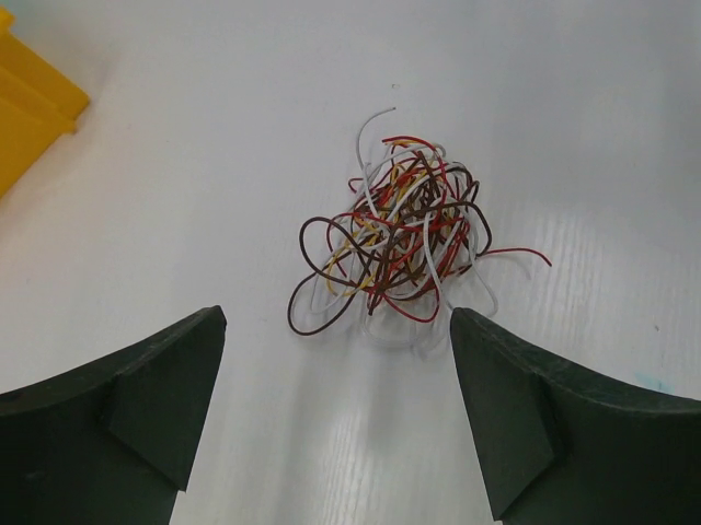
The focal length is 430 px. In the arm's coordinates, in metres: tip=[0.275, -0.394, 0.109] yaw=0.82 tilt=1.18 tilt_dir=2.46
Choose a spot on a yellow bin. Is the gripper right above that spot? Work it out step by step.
Yellow bin: pixel (42, 104)
Where the gripper would land: (372, 343)
Offset right in the image ~ -0.203 m
Offset up in the image ~ 0.151 m
Image right, in the arm's axes = (cos(yaw), sin(yaw)) = (cos(0.82), sin(0.82)) = (0.682, 0.731)
Image up, in the arm's axes = (-sin(yaw), cos(yaw)) = (-0.731, 0.682)
Move = offset right * image right + offset up * image up = -0.203 * (0.682, 0.731) + 0.151 * (-0.731, 0.682) = (-0.249, -0.045) m
Target = tip + move = (0.275, -0.394) + (-0.249, -0.045) = (0.026, -0.439) m
Length of the move = sqrt((-0.249)**2 + (-0.045)**2) = 0.253 m
Lined up (within 0.02 m)? 0.253 >= 0.02, so no
